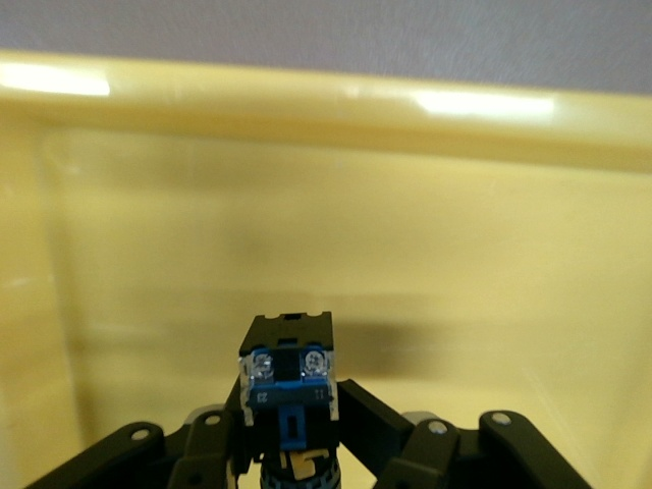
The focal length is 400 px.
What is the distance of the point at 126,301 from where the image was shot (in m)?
0.179

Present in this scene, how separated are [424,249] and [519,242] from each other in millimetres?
38

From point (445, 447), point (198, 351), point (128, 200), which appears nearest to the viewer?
point (445, 447)

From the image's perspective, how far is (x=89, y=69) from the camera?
0.434 feet

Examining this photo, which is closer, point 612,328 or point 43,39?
point 43,39

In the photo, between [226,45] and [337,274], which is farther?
[337,274]

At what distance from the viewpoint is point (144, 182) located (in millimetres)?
161

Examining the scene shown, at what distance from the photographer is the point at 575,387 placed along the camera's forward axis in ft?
0.582

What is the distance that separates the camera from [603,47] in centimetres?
13.5

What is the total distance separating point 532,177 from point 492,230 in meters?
0.025

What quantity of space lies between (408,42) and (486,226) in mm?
76

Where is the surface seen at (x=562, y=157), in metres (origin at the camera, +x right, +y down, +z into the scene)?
(0.085, -0.032, 0.142)

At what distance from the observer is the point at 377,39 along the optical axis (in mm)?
139

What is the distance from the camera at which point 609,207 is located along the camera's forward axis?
0.152 metres

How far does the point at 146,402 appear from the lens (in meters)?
0.196

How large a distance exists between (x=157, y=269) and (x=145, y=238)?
0.014 metres

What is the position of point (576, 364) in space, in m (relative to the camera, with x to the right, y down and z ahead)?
(0.110, 0.053, 0.174)

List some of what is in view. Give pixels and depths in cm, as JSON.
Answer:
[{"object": "contact block", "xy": [289, 392], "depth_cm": 11.1}]
